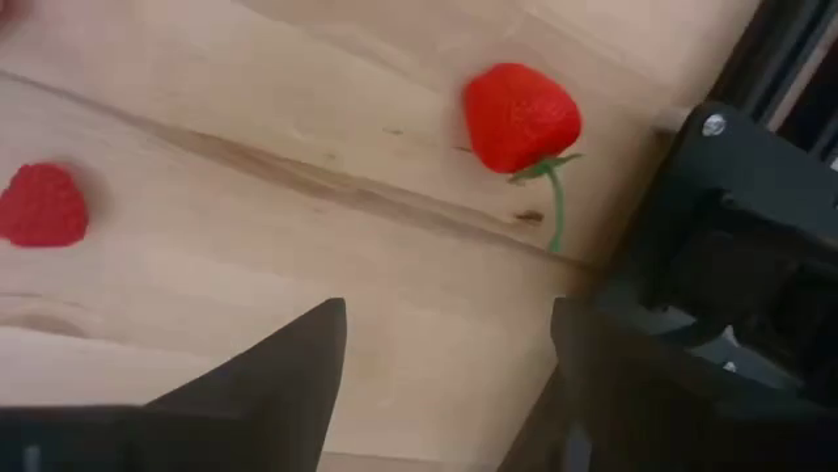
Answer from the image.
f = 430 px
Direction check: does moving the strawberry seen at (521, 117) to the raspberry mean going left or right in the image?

Left

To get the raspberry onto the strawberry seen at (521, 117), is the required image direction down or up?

Up

